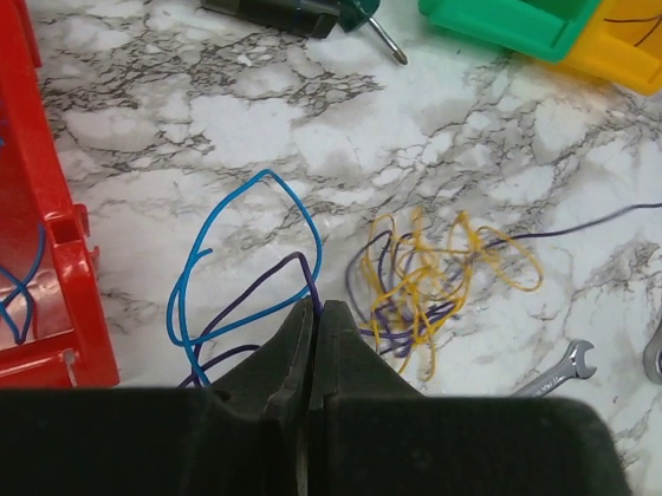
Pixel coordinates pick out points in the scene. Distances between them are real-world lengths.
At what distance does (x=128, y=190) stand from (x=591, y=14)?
1.081 ft

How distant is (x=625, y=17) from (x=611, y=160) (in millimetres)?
131

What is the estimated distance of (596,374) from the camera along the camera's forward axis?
1.156 ft

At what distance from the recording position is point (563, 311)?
347mm

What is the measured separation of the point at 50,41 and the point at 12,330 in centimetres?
13.6

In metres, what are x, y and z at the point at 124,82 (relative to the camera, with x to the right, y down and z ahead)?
(-0.104, -0.084, 0.236)

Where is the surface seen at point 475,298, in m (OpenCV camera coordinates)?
(0.099, 0.034, 0.312)

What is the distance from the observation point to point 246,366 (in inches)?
3.52

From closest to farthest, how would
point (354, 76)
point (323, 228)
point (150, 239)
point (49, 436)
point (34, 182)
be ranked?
point (49, 436) < point (34, 182) < point (150, 239) < point (323, 228) < point (354, 76)

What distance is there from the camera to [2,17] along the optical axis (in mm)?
147

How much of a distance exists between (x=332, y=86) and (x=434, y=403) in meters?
0.279

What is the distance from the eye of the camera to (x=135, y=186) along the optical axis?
23.0 centimetres

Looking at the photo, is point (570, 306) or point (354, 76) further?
point (570, 306)

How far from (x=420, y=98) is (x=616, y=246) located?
22.0cm

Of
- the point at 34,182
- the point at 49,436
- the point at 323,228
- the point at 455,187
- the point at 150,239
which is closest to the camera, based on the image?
the point at 49,436

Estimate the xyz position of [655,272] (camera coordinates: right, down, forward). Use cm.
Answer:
(29.3, 2.2, 40.5)

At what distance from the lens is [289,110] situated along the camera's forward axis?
273mm

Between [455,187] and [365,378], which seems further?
[455,187]

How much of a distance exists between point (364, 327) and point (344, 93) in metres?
0.145

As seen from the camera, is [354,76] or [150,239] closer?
[150,239]

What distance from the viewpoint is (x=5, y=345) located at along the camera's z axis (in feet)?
0.641

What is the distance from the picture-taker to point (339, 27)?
0.297 meters

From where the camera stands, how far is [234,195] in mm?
251
